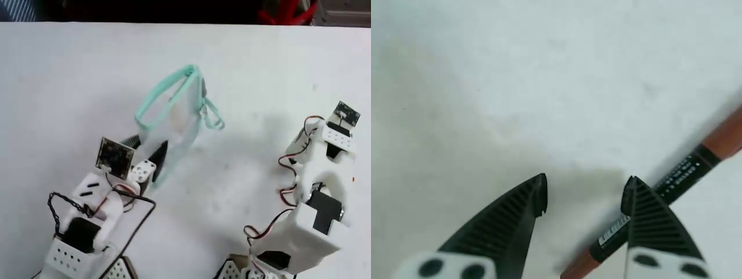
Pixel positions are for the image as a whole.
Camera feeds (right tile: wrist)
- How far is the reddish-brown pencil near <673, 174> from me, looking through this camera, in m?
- About 0.131 m
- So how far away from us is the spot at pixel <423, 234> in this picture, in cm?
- About 16.9 cm
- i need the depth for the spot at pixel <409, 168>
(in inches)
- About 6.1 in
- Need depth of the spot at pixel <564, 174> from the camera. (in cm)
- About 14.6 cm
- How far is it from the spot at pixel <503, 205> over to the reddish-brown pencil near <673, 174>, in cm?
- About 8.4 cm
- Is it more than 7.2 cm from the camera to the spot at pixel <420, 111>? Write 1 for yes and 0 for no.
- 1
